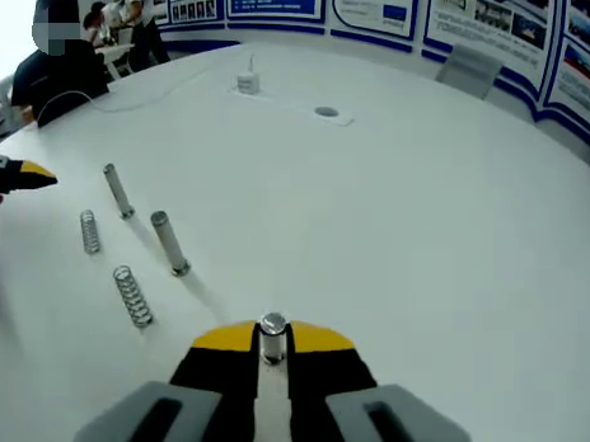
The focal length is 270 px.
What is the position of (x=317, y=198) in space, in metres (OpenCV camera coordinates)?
(0.022, -0.022, 0.265)

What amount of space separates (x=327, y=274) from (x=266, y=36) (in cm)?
273.2

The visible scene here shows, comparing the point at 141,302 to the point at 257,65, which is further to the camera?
the point at 257,65

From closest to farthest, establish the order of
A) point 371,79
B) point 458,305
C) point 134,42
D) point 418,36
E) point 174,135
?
point 458,305 → point 174,135 → point 371,79 → point 418,36 → point 134,42

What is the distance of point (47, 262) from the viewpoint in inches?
6.91

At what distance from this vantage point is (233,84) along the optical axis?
20.49 inches

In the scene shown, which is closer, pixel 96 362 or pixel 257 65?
pixel 96 362

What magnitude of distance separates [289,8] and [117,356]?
2.618m

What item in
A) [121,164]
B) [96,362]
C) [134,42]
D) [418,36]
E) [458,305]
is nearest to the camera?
[96,362]

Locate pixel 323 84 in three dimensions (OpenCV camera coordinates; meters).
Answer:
(0.069, -0.305, 0.545)

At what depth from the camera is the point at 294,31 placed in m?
1.997

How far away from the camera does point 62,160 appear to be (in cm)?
30.0

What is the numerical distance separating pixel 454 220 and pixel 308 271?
173 mm

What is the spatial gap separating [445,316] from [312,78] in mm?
583

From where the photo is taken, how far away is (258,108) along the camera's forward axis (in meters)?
0.423

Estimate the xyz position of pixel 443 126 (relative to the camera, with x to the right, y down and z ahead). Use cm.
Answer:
(28.8, -17.3, 43.5)

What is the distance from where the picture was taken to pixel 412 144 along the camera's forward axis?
1.197ft

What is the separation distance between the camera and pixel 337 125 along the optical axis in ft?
1.276

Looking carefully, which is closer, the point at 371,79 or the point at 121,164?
the point at 121,164

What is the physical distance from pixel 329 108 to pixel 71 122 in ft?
1.814

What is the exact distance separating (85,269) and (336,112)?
0.423 m

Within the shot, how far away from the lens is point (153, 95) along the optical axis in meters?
0.481

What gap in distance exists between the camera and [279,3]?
185.1 centimetres
